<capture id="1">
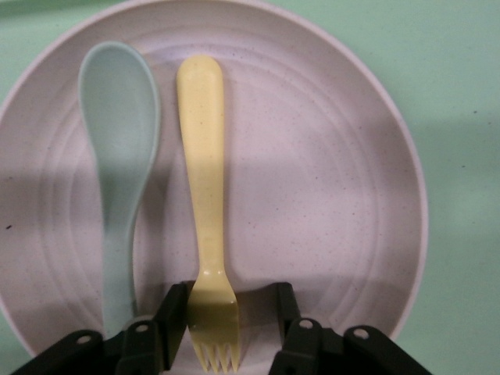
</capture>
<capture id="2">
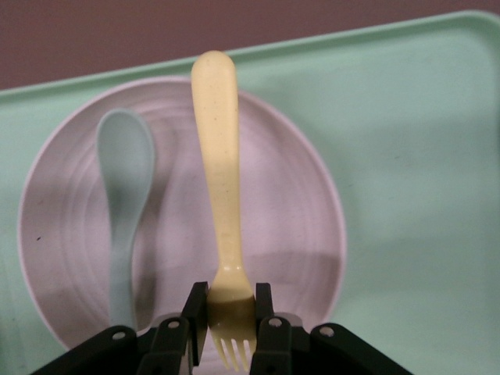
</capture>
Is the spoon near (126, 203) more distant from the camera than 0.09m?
yes
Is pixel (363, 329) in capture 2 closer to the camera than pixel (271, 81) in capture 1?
no
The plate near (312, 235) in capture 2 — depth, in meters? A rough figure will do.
0.20
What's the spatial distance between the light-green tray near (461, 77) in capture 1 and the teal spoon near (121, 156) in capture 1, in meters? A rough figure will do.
0.16
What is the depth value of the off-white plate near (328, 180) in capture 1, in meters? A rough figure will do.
0.15
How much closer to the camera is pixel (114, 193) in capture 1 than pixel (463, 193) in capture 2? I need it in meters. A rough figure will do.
0.05
